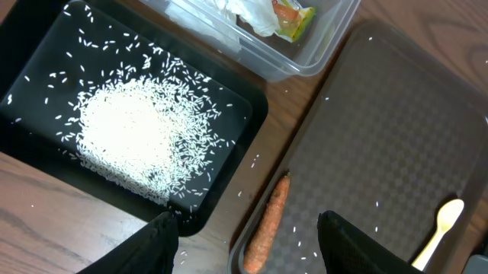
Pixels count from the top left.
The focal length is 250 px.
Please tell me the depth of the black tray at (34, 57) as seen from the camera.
The black tray at (34, 57) sits about 0.273m away.
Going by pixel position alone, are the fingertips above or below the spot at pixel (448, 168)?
In the 2D image, the fingertips are below the spot at pixel (448, 168).
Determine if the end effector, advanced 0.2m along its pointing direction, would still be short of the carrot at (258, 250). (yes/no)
no
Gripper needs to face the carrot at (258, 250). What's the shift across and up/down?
Needs 0.015m to the right and 0.180m down to point at the carrot at (258, 250).
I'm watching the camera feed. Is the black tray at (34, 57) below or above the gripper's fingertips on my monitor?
The black tray at (34, 57) appears above the gripper's fingertips in the picture.
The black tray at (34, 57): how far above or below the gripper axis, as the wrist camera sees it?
0.032m up in the tool frame.
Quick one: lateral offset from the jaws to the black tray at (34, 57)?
From here, 0.236m to the left.
